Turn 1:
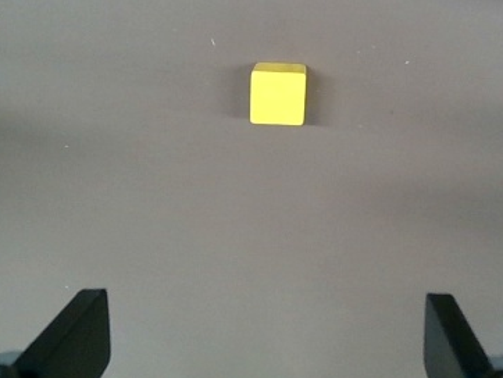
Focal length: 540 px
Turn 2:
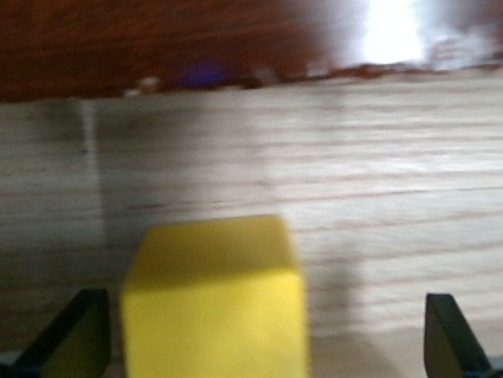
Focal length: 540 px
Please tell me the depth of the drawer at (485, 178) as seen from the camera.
Roughly 0.20m.
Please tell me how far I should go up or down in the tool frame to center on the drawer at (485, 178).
It's 0.03m up.
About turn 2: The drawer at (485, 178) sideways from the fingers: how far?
Something like 0.08m to the right.
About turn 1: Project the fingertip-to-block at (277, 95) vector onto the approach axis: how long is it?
I'd say 0.33m.
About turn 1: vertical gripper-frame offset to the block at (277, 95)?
That's 0.04m up, gripper frame.
